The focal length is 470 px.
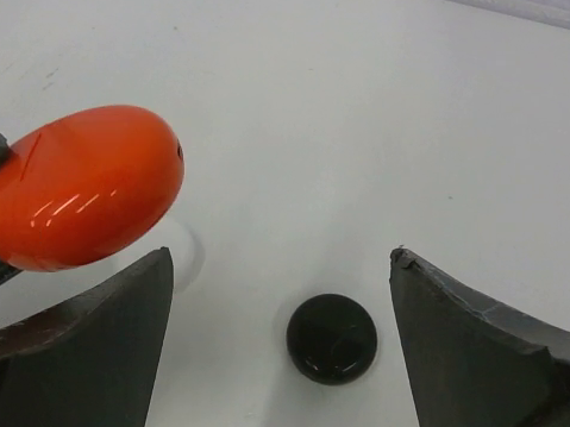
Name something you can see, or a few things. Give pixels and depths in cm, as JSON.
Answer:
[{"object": "table", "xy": [442, 96], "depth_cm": 37.6}]

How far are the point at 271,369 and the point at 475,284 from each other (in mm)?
135

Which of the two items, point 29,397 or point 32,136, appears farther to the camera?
point 32,136

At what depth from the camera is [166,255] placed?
0.464 feet

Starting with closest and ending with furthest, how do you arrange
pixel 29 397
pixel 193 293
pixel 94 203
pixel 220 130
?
pixel 29 397, pixel 94 203, pixel 193 293, pixel 220 130

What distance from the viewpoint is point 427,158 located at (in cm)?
34.0

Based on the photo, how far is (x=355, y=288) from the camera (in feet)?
0.92

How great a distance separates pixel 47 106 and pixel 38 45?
0.08 meters

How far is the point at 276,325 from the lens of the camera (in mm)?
267

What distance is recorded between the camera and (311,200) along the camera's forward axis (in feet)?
1.03

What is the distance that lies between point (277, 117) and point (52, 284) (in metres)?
0.19

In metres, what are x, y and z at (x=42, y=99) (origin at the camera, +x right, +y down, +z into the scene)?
(-0.188, -0.089, 0.356)

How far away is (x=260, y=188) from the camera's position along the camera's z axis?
318 mm

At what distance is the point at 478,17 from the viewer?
440 millimetres

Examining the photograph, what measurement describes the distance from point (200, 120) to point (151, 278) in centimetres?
24.4

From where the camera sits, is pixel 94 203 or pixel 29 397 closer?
pixel 29 397

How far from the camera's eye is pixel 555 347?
7.1cm

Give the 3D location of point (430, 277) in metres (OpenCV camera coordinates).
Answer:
(0.036, 0.016, 0.114)
